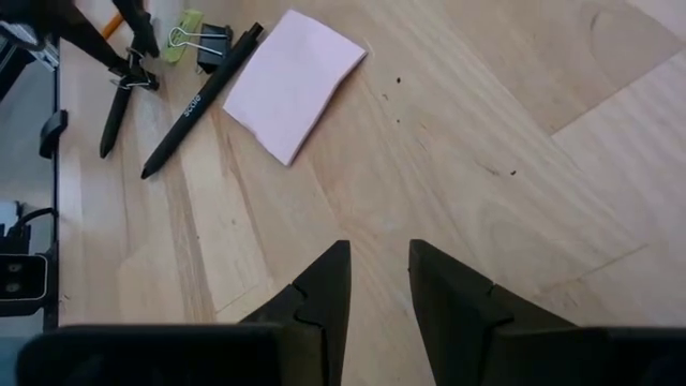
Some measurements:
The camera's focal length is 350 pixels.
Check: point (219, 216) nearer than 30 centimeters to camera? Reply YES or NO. YES
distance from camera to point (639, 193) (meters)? 0.11 meters
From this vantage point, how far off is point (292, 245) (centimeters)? 18 centimeters
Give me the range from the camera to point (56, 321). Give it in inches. 12 inches
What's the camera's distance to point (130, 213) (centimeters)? 27 centimeters
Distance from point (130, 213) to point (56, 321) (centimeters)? 12 centimeters
